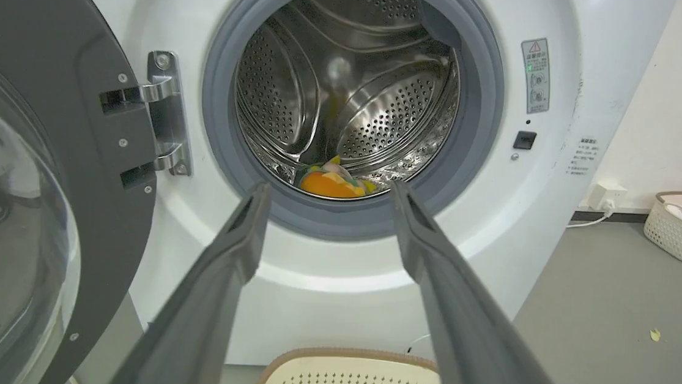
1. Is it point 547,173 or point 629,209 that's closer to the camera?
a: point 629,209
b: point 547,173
b: point 547,173
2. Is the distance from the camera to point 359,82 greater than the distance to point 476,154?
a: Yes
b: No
a: Yes
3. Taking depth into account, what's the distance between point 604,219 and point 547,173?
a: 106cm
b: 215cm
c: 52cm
a: 106cm
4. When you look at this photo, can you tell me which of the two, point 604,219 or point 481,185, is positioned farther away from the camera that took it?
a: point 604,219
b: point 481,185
a: point 604,219
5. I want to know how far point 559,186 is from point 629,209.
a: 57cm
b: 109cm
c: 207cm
b: 109cm
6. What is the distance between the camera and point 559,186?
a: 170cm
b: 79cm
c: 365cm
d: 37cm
d: 37cm
